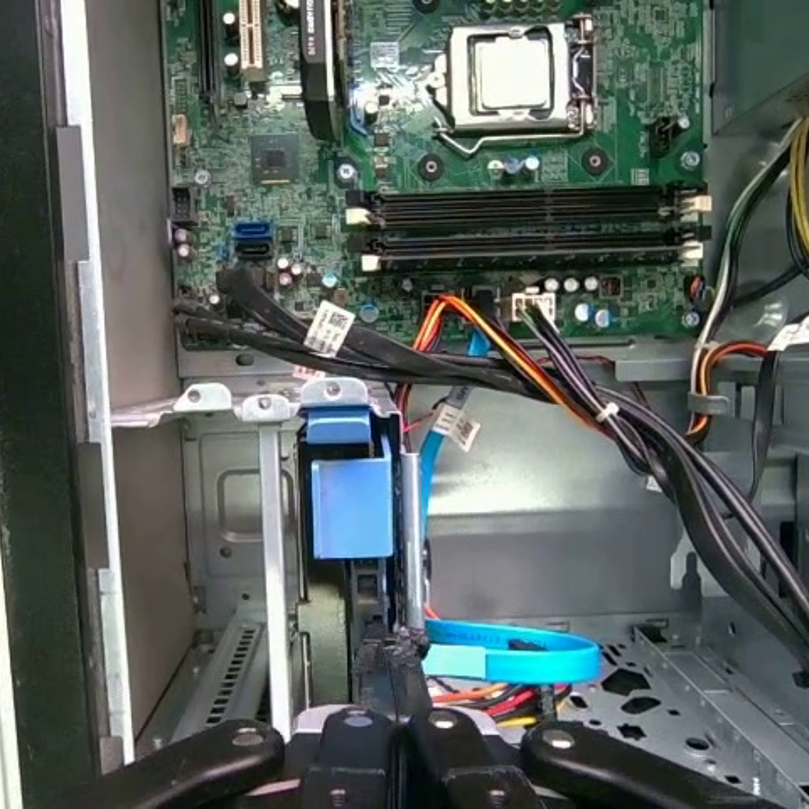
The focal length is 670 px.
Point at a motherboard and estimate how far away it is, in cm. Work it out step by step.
Position in the image: (386, 155)
Endpoints: (171, 171), (703, 171)
Size in pixels = 703 − 171 = 532 px
True size ≈ 24.4 cm
Depth = focal length × true size / size in pixels = 670 × 24.4 / 532 = 30.7 cm
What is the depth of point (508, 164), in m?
0.304
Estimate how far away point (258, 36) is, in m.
0.292
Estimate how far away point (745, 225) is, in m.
0.301
